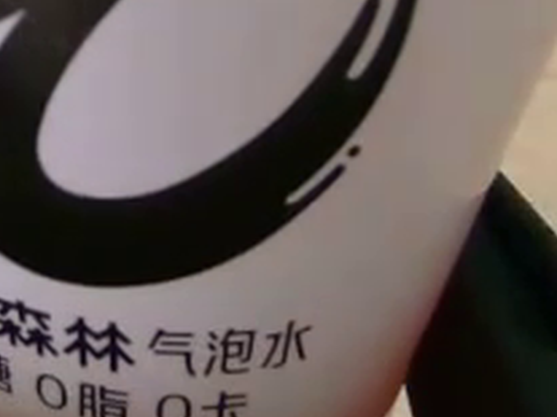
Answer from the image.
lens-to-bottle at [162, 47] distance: 57mm
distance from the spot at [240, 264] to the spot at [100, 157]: 15mm
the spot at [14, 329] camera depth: 74mm
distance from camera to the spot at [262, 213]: 67mm
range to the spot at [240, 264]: 70mm
